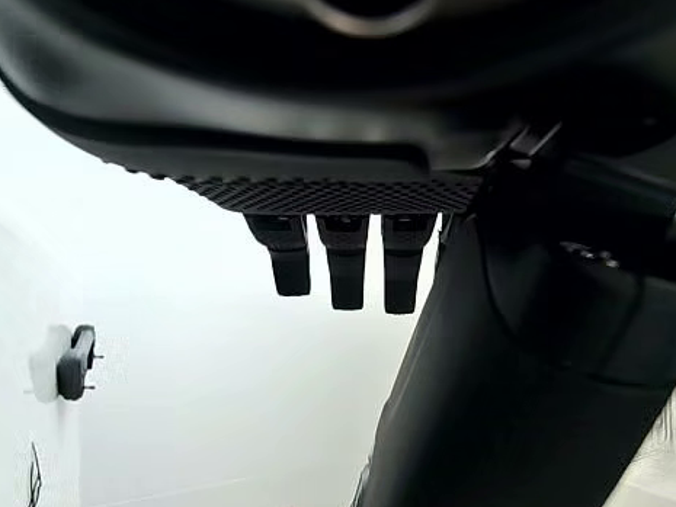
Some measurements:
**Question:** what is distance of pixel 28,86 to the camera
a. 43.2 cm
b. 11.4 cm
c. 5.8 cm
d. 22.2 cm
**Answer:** c. 5.8 cm

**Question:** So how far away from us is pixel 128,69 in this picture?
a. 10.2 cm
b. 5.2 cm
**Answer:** b. 5.2 cm

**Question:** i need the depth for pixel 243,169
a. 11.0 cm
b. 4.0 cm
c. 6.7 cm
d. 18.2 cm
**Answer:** c. 6.7 cm

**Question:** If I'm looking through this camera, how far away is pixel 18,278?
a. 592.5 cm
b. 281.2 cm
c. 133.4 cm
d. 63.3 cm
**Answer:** d. 63.3 cm

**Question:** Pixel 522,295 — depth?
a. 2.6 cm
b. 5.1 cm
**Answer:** b. 5.1 cm

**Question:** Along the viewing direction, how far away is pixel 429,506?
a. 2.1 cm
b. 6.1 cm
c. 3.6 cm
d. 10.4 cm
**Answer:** b. 6.1 cm

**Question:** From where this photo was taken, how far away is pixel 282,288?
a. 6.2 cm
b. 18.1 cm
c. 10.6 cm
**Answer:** b. 18.1 cm

